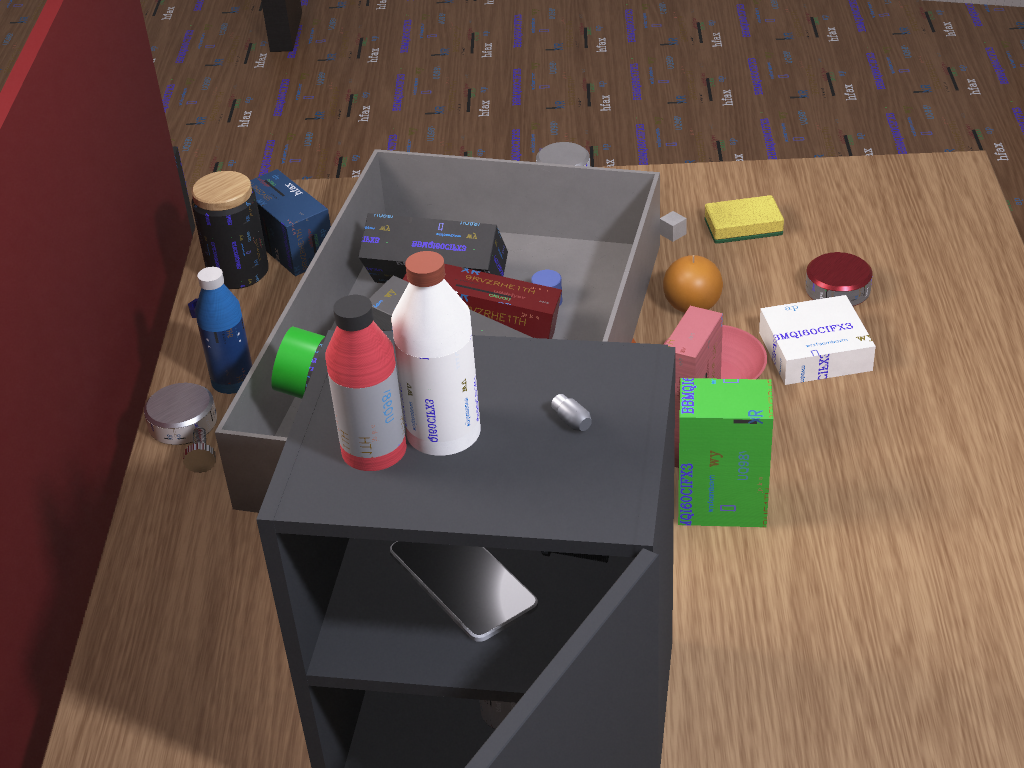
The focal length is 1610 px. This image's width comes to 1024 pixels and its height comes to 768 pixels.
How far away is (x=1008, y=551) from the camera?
1.748 m

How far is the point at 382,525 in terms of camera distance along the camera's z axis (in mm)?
1273

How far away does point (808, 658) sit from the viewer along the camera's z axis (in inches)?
64.94

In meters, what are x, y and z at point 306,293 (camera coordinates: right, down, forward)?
(-0.257, -0.113, 2.013)

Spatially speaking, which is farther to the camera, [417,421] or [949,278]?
[949,278]

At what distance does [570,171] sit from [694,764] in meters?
0.906

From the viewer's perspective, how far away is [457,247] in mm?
2090

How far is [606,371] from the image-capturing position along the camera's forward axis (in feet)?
4.606

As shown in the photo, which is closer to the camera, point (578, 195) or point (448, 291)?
point (448, 291)

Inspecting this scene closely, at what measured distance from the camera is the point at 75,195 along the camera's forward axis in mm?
1918

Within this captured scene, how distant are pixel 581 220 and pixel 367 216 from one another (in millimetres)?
302

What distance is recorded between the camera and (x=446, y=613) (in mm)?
1452

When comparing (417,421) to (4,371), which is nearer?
(417,421)

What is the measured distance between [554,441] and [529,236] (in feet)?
3.123

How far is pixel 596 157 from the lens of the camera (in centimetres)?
397.9

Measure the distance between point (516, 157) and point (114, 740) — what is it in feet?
8.487

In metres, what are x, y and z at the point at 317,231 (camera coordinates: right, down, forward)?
(-0.266, -0.209, 2.201)
